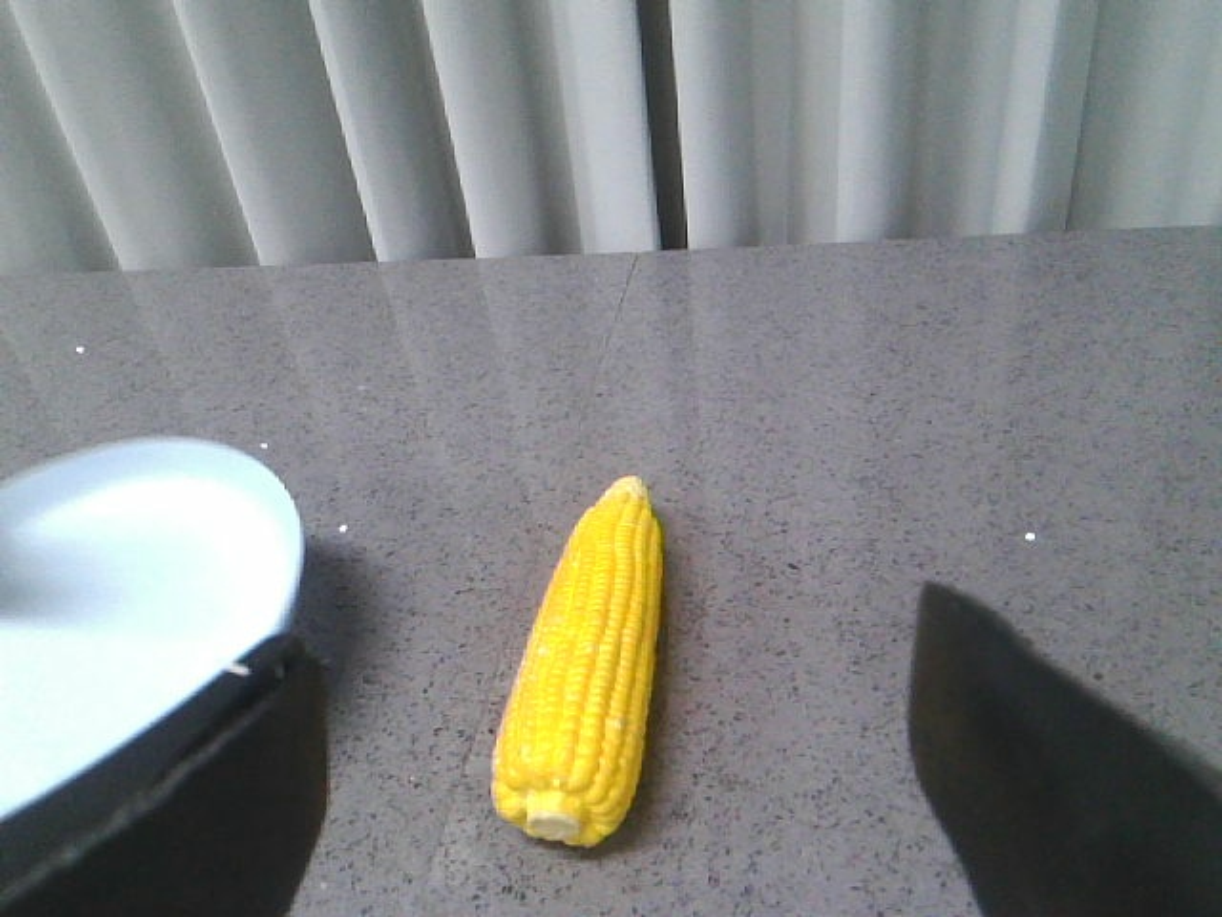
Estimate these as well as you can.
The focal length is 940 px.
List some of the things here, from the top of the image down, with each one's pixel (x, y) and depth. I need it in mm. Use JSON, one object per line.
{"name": "white plate", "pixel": [134, 572], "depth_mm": 463}
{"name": "yellow corn cob", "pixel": [568, 755], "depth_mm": 308}

